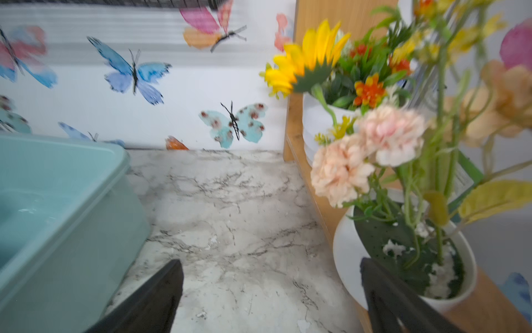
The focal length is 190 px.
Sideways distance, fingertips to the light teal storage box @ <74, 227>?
Left by 17.2 centimeters

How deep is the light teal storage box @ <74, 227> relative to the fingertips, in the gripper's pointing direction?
Approximately 6.1 centimeters

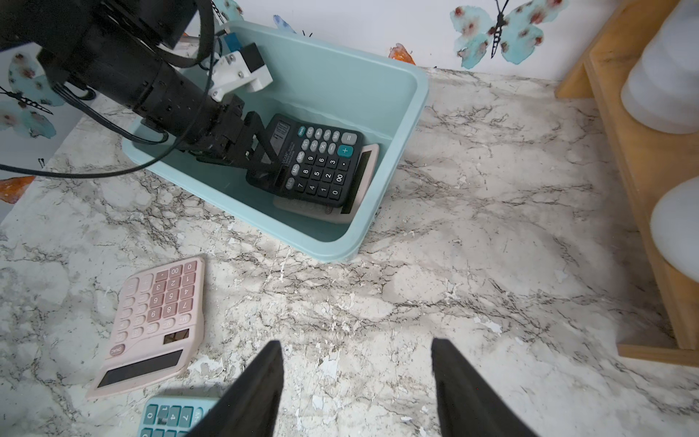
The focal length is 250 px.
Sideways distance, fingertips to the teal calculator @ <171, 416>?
Left by 20.3 centimeters

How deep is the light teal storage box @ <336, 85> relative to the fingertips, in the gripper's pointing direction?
Approximately 29.3 centimeters

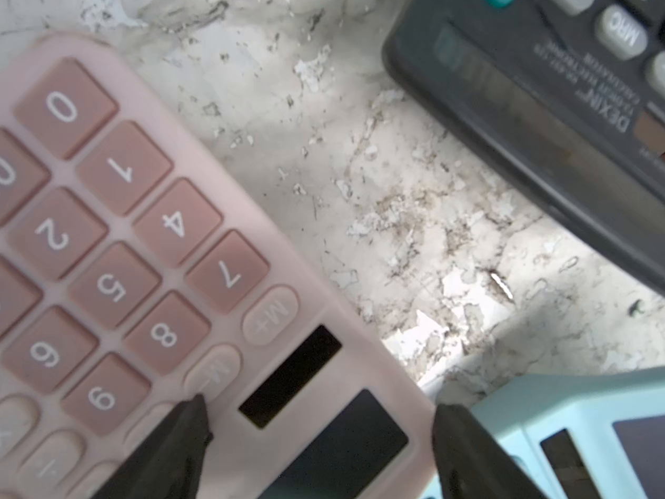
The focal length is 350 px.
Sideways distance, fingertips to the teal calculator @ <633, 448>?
Right by 9.6 centimeters

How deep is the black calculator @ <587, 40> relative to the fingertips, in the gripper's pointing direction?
Approximately 5.0 centimeters

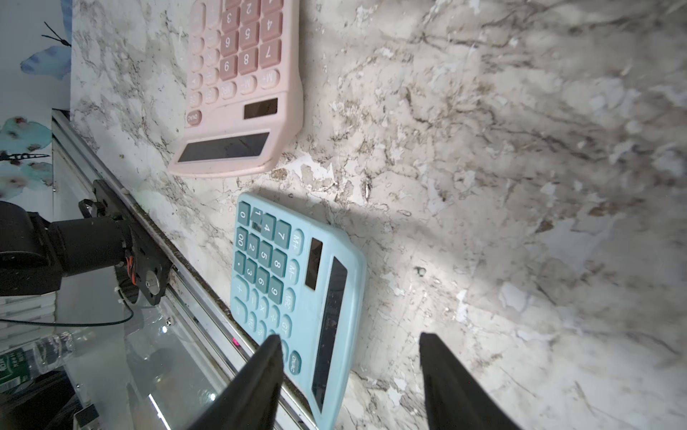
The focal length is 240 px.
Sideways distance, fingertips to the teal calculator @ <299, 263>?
Left by 3.1 centimeters

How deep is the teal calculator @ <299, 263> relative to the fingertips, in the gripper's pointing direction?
Approximately 6.5 centimeters

